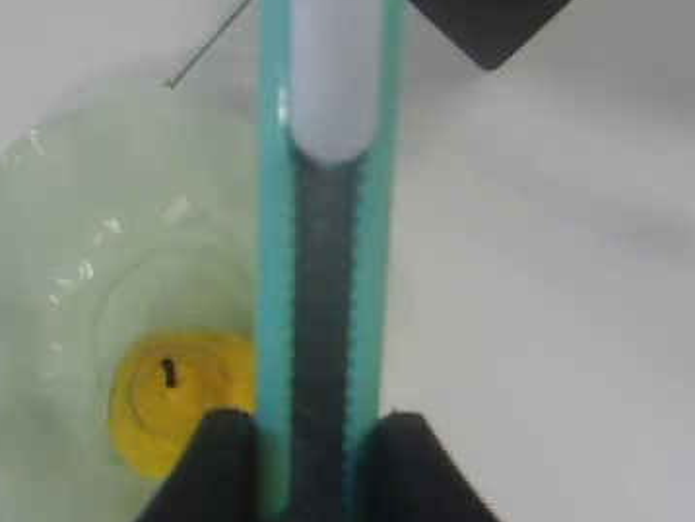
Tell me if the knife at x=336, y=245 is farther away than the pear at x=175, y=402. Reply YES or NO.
NO
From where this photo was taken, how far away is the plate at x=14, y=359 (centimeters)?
approx. 46.5 centimeters
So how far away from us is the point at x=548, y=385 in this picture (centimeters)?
approx. 43.2 centimeters
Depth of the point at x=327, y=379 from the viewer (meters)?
approx. 0.104 meters
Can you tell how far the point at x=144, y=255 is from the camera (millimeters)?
approx. 482 millimeters
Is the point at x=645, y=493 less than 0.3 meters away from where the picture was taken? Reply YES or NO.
NO
